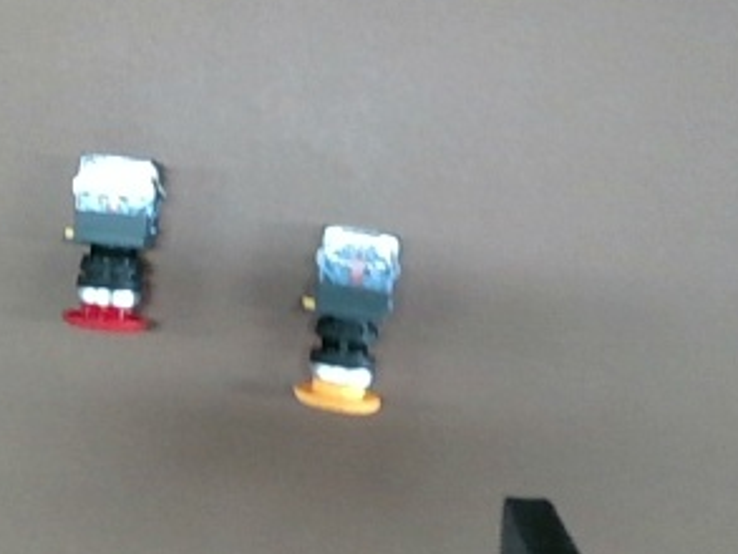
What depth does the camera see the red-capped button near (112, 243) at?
Estimated at 42.0 cm.
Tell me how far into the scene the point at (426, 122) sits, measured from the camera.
The point at (426, 122) sits about 45.0 cm away.
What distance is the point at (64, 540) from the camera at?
46.4 cm, roughly.
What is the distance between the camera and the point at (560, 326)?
46.4 cm from the camera.
